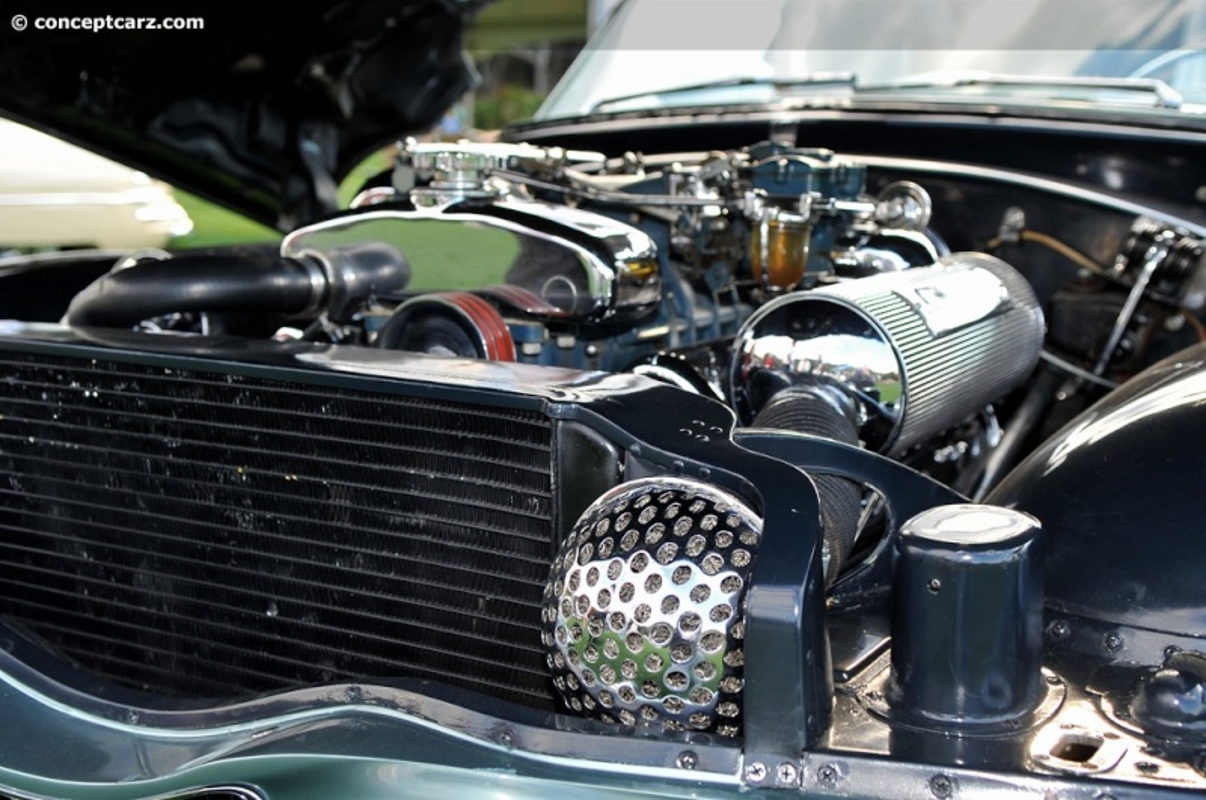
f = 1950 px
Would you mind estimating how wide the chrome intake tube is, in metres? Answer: Around 0.14 m
